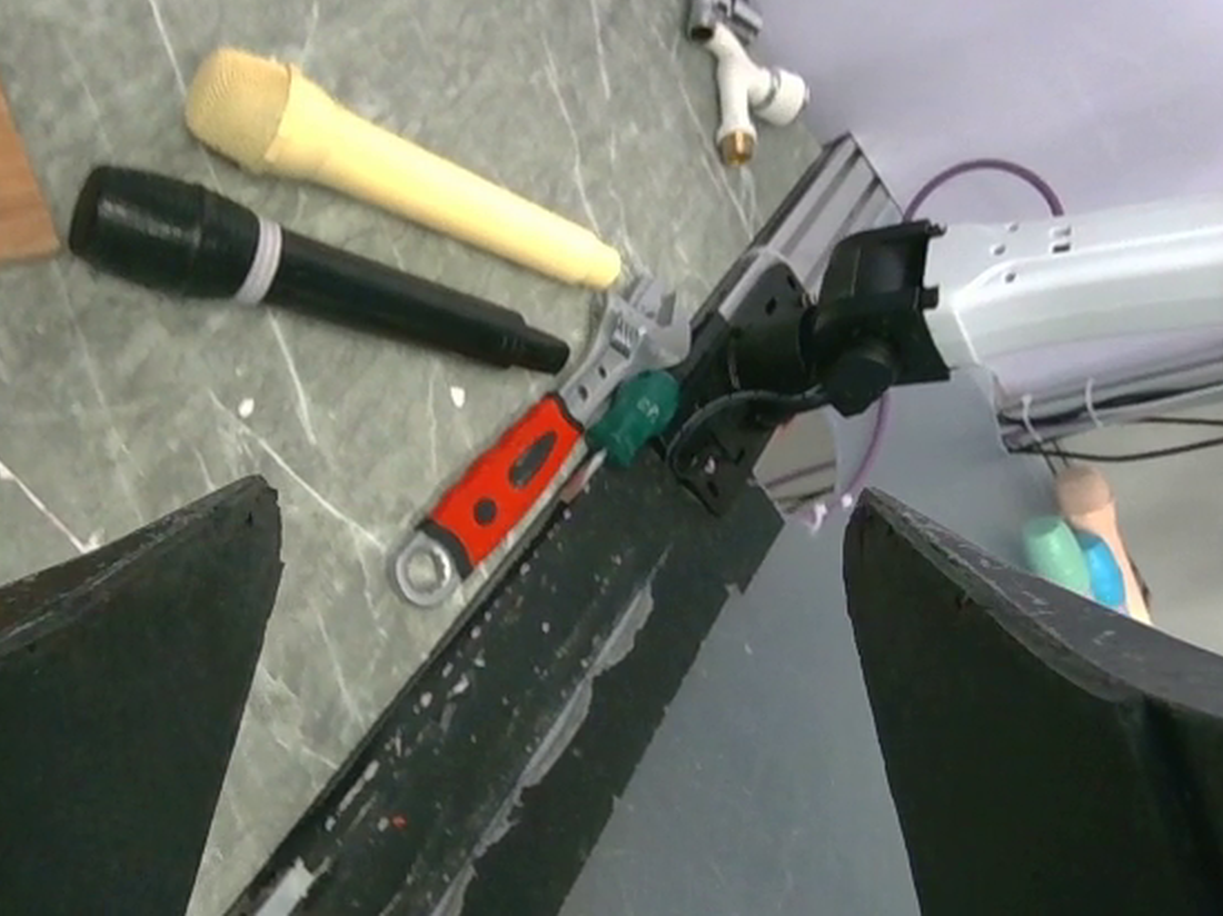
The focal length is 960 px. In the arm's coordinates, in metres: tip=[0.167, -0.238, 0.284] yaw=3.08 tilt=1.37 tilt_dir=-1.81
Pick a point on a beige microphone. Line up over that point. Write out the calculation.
Beige microphone: pixel (265, 116)
Going straight down, the gripper lands at: (91, 669)
Error right in the image: about 0.009 m
Error up in the image: about 0.216 m
Image right, in the arm's axes = (cos(yaw), sin(yaw)) = (cos(3.08), sin(3.08)) = (-0.998, 0.062)
Image up, in the arm's axes = (-sin(yaw), cos(yaw)) = (-0.062, -0.998)
Move = error right * image right + error up * image up = 0.009 * (-0.998, 0.062) + 0.216 * (-0.062, -0.998) = (-0.022, -0.215) m
Goal = tip + move = (0.167, -0.238) + (-0.022, -0.215) = (0.145, -0.453) m
Distance to move = sqrt((-0.022)^2 + (-0.215)^2) = 0.216 m
Lined up before the move (within 0.02 m)? 0.216 >= 0.02, so no
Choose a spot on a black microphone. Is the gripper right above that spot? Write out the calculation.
Black microphone: pixel (161, 232)
Going straight down, the gripper lands at: (91, 669)
Error right in the image: about -0.018 m (measured in the arm's xy plane; from this camera angle, the point appears right of the landing spot)
Error up in the image: about 0.152 m
Image right, in the arm's axes = (cos(yaw), sin(yaw)) = (cos(3.08), sin(3.08)) = (-0.998, 0.062)
Image up, in the arm's axes = (-sin(yaw), cos(yaw)) = (-0.062, -0.998)
Move = error right * image right + error up * image up = -0.018 * (-0.998, 0.062) + 0.152 * (-0.062, -0.998) = (0.009, -0.153) m
Goal = tip + move = (0.167, -0.238) + (0.009, -0.153) = (0.176, -0.391) m
Distance to move = sqrt(0.009^2 + (-0.153)^2) = 0.153 m
Lined up (within 0.02 m)? 0.153 >= 0.02, so no
